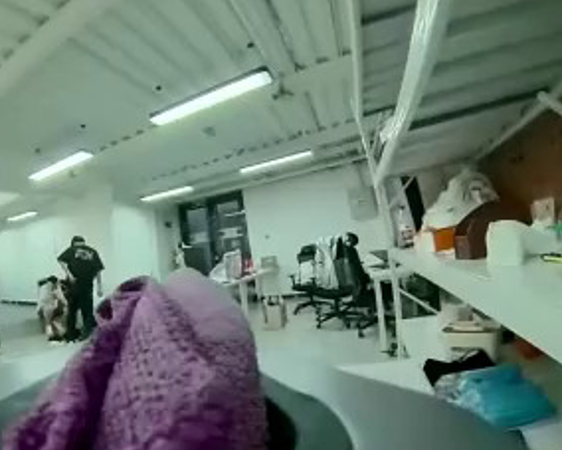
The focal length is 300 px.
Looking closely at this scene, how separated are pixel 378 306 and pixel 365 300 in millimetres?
909

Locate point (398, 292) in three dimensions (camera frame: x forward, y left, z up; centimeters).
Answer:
(189.4, -71.7, -40.1)

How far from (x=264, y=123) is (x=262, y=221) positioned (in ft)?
6.448

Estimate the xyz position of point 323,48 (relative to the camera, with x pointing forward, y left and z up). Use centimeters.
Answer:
(283.4, -52.4, 171.9)

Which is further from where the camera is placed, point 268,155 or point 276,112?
point 268,155

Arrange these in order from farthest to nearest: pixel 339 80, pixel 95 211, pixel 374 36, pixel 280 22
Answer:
1. pixel 95 211
2. pixel 339 80
3. pixel 280 22
4. pixel 374 36

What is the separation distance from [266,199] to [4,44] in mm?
4714

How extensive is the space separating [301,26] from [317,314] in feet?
12.800

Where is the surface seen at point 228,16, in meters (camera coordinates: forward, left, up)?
(2.042, 0.302, 1.635)

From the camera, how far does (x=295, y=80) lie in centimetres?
314.7

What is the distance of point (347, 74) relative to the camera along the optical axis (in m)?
3.222

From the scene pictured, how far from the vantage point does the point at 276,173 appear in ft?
17.863

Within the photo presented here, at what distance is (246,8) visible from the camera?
202.2 centimetres

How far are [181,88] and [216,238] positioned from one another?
331.6 cm

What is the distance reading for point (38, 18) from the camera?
1.308 meters

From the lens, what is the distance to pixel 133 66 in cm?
223.8

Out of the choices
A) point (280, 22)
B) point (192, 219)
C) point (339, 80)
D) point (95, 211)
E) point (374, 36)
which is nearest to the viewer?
point (374, 36)

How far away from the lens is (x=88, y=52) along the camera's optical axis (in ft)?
6.075

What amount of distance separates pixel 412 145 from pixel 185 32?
1960 millimetres

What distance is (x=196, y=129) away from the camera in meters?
3.924

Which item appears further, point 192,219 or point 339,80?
point 192,219

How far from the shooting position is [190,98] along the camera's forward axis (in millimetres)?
2408

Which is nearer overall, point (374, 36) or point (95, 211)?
point (374, 36)
